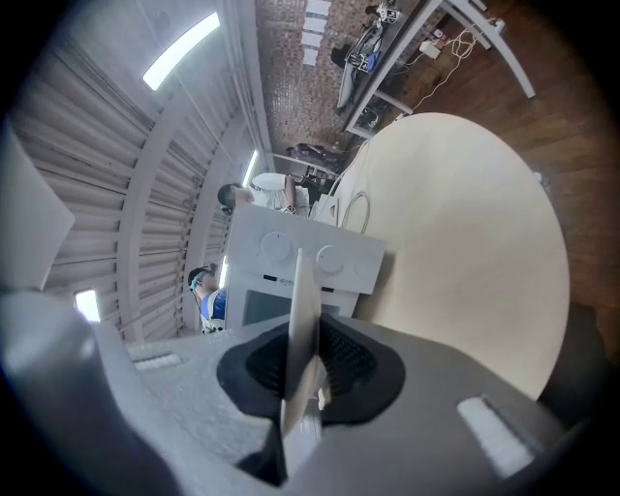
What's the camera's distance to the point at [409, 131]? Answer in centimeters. It's roughly 22.1 cm from the lens.
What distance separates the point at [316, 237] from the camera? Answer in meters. It's about 0.189 m away.
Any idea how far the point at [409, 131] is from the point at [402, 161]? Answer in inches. 2.8 in or so.
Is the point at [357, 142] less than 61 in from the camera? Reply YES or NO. NO
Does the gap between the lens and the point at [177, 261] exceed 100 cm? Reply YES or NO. YES
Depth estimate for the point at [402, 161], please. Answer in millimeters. The point at [402, 161] sits about 239 mm away.
